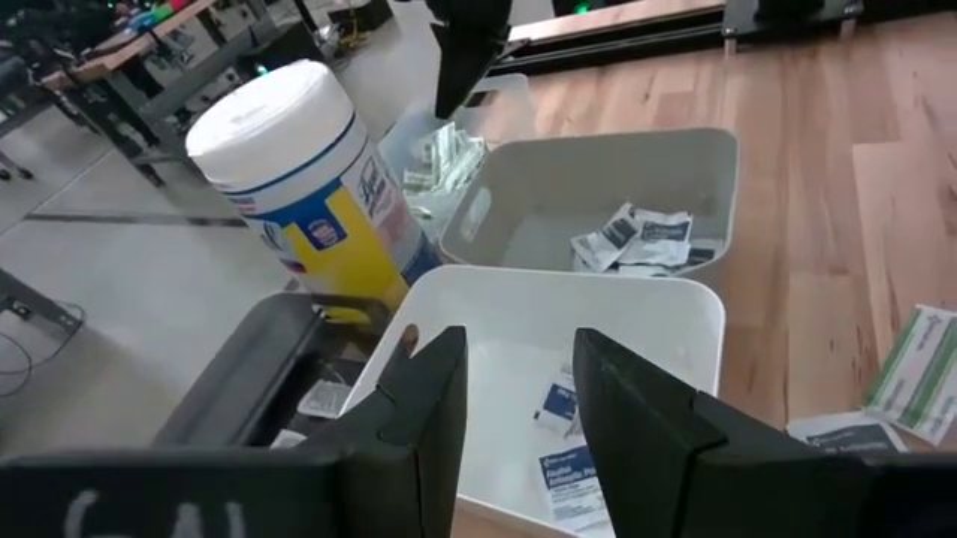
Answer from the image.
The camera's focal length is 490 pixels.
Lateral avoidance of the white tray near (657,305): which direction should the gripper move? left
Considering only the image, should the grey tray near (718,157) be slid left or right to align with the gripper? left
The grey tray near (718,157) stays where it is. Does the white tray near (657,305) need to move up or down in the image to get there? up
